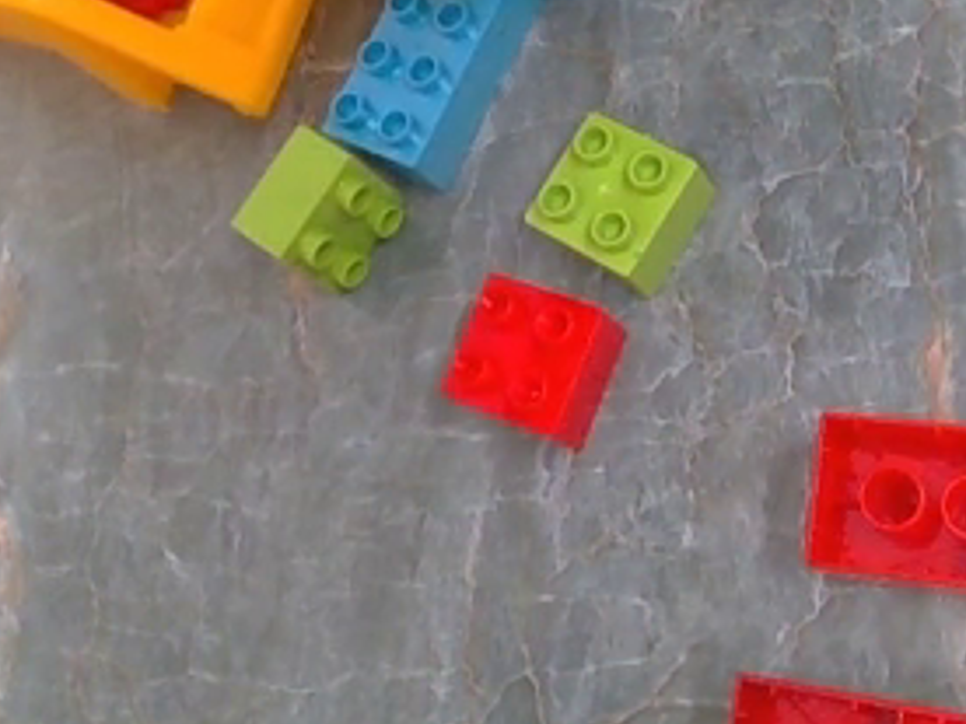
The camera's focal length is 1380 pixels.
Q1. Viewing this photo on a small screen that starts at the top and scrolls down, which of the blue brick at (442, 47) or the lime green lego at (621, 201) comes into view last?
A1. the lime green lego

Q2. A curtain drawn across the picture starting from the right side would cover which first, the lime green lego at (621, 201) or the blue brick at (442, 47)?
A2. the lime green lego

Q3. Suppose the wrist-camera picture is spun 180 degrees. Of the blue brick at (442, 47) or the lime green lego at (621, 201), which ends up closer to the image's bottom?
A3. the blue brick

